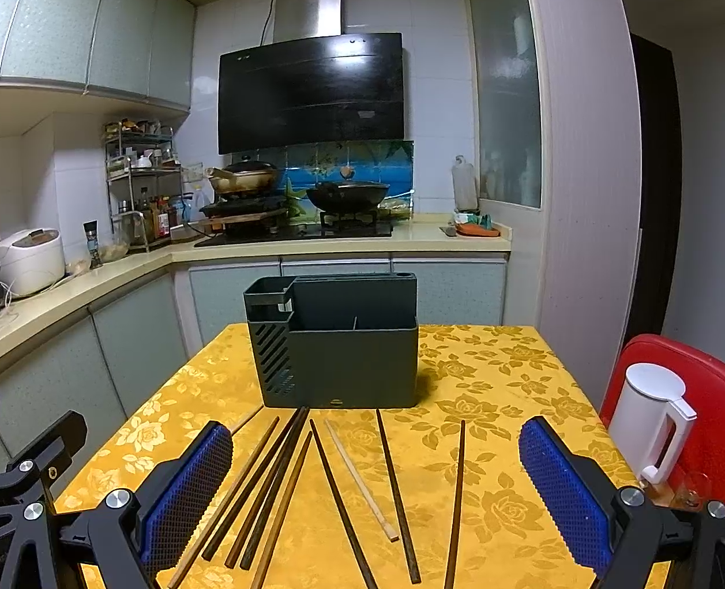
1. If I drew a straight line from pixel [187, 155] to pixel [615, 94], how long would it be in mm? Format: JSON
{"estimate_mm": 1838}
2. How far from the camera would you say pixel [615, 94] is in mm? Format: JSON
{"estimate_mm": 656}
3. What's the length of the vector from pixel [599, 59] to pixel [434, 34] in mm? Format: JSON
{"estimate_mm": 987}
4. How far off is pixel [434, 34] from whoever took this picture in mm? Format: JSON
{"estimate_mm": 1349}
5. I'd like the distance from the camera to pixel [187, 155]. Use mm. Format: JSON
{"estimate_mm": 1596}
